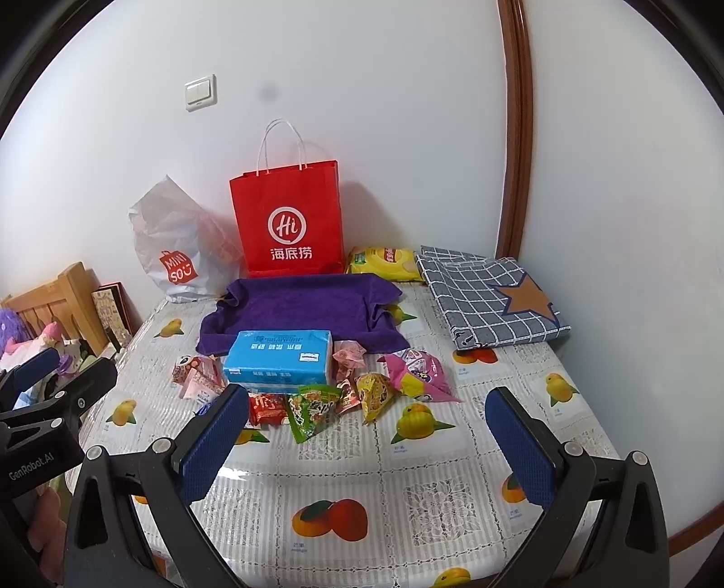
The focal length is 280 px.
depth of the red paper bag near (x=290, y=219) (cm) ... 54.1
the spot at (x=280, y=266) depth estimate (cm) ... 60.4
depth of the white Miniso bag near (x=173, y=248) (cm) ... 49.4
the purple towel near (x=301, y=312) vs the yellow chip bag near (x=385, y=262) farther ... yellow chip bag
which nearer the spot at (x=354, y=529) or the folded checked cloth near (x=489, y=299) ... spot at (x=354, y=529)
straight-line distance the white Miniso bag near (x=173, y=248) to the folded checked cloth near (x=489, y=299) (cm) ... 69.2
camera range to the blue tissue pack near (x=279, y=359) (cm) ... 36.9
